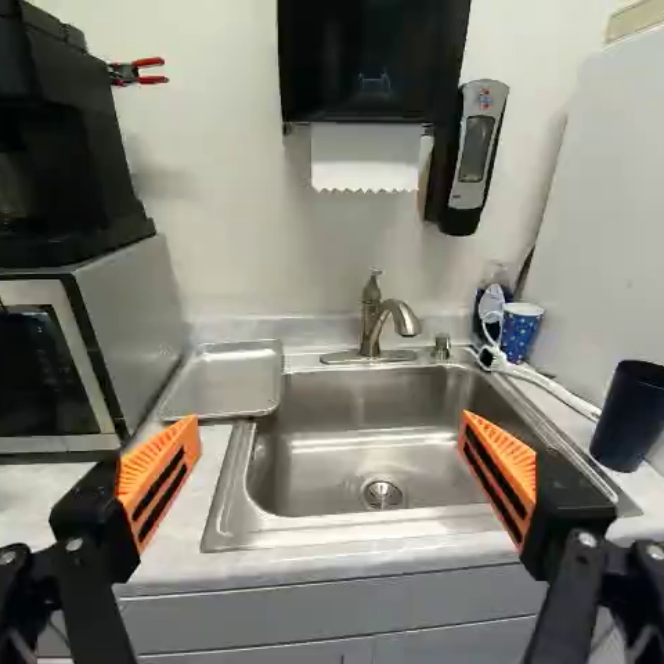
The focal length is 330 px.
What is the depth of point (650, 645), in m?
0.082
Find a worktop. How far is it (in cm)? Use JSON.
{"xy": [439, 558], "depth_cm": 43.0}
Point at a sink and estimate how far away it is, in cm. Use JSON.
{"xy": [354, 519], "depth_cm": 46.8}
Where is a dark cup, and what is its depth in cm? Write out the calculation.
Position in the image: (635, 419)
Endpoints: (607, 466), (657, 366)
Apparent size = √((657 - 607)² + (466 - 366)²) = 112 px
True size ≈ 18.0 cm
Distance = focal length · true size / apparent size = 330 · 18.0 / 112 = 53.0 cm
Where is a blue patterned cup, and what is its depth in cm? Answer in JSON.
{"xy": [522, 336], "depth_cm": 80.3}
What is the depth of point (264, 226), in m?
0.808
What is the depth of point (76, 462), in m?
0.563
